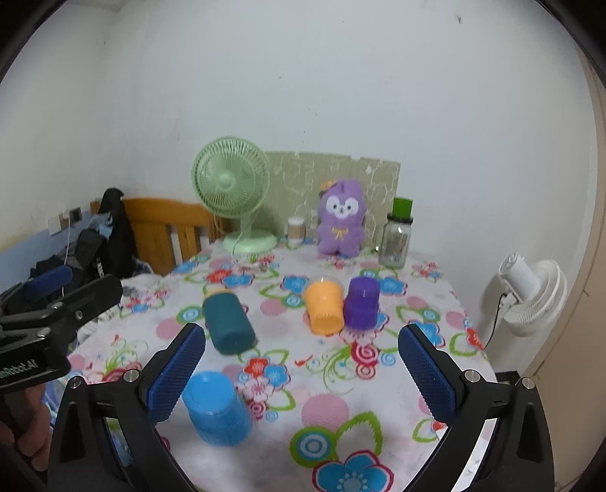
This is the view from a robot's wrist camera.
Operator: Is it the spot at pixel (445, 229) or the spot at pixel (245, 194) that's closer to the camera?
Robot: That would be the spot at pixel (245, 194).
Operator: How far are the spot at pixel (322, 158) and the spot at pixel (358, 151) from each other?
Robot: Approximately 115 millimetres.
Operator: Which of the spot at pixel (410, 291) and the spot at pixel (236, 405) is the camera farther from?
Robot: the spot at pixel (410, 291)
Operator: Looking at this photo, what's the depth of the spot at pixel (411, 268)?
Robot: Depth: 603 millimetres.
Operator: 1000 millimetres: is the spot at pixel (358, 151) farther than that from the camera?
Robot: No.
